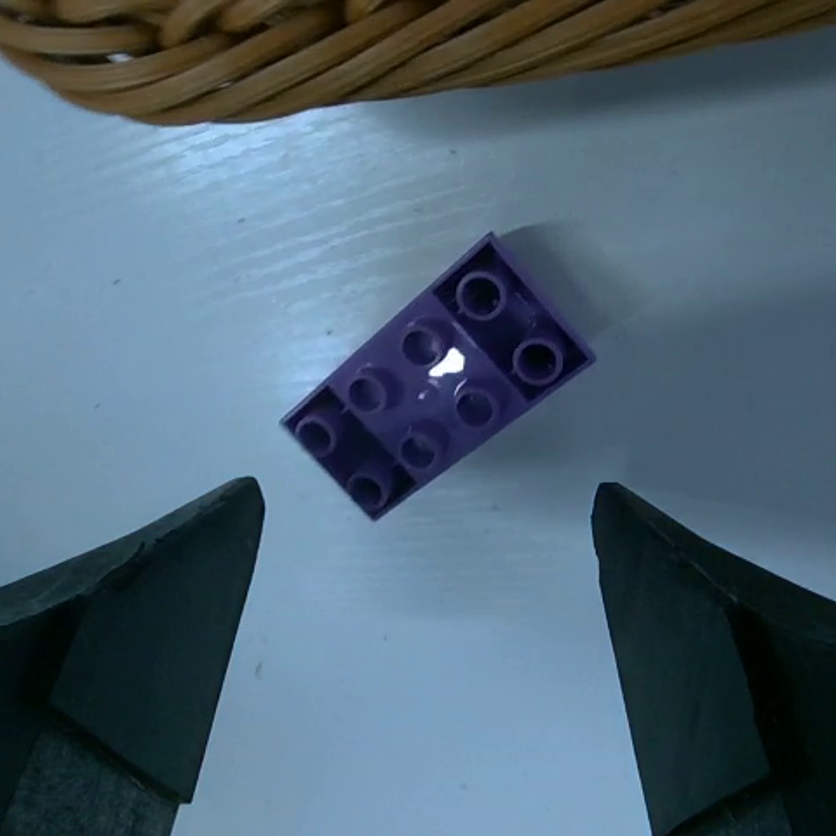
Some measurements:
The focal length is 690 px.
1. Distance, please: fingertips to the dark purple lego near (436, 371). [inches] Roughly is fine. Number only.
1
